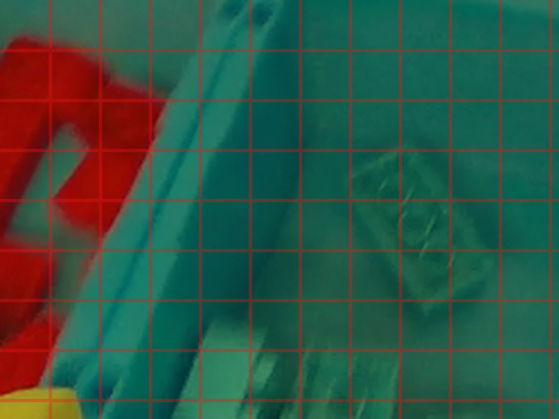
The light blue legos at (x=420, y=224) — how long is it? I'd guess 2.7 inches.
